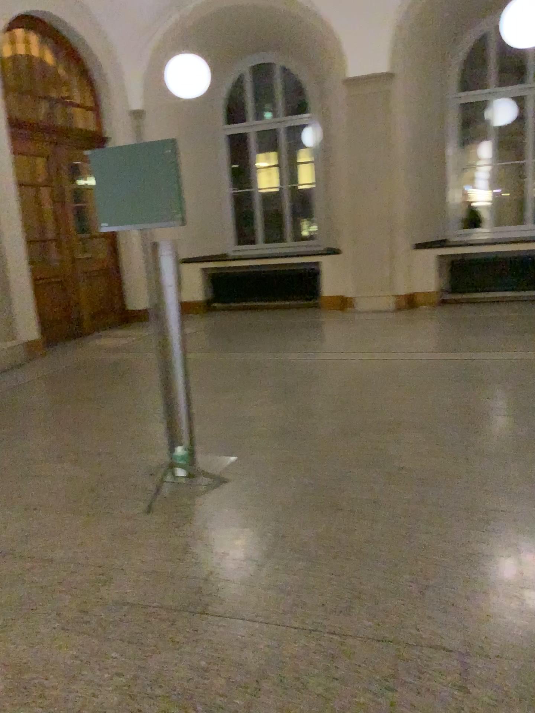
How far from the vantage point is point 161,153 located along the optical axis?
114 inches

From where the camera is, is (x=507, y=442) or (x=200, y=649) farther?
(x=507, y=442)

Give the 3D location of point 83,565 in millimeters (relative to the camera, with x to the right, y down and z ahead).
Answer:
(-784, 931, 2547)

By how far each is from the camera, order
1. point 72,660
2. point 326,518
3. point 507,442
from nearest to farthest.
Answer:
point 72,660
point 326,518
point 507,442

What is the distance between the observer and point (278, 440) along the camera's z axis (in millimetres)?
3879

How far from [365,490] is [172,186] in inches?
71.2

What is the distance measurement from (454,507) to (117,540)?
1591 millimetres

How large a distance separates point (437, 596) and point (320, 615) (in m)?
0.44

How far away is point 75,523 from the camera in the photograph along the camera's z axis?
115 inches

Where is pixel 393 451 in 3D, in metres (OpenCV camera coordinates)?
(0.76, 0.61, 3.55)

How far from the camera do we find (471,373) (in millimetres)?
4965

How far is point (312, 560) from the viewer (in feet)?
8.10

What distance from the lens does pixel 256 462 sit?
3.54 m

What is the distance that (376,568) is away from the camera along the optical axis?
2.38 m

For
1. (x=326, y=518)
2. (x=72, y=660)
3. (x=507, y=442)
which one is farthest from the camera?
(x=507, y=442)

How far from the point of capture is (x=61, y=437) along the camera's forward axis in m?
4.23

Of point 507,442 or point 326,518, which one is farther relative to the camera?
point 507,442

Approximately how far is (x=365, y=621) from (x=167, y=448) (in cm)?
170

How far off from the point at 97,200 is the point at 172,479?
5.11 feet

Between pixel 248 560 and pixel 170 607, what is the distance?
16.0 inches

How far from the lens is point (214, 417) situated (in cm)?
443

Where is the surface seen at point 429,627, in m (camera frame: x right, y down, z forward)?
(0.55, 0.95, 2.02)
